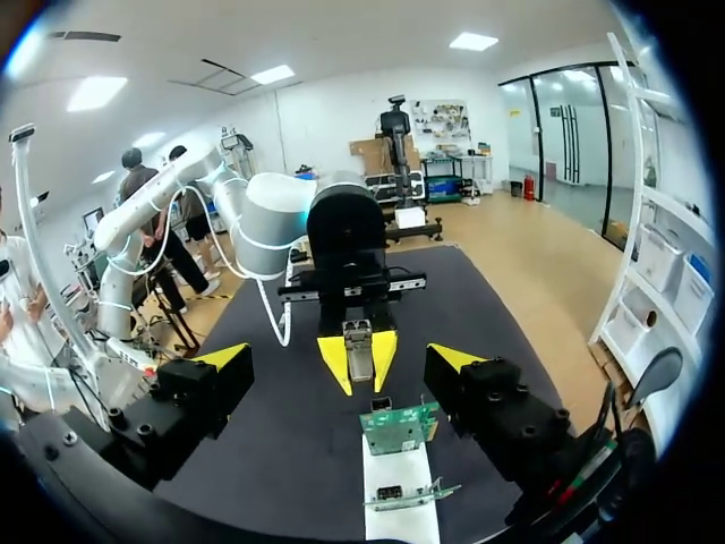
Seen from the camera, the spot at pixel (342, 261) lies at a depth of 0.23 meters.
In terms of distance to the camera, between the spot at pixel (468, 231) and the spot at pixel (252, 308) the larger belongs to the spot at pixel (468, 231).
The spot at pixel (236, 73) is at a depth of 2.24 meters.
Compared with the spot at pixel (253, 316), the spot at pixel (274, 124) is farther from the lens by 2.71 meters.
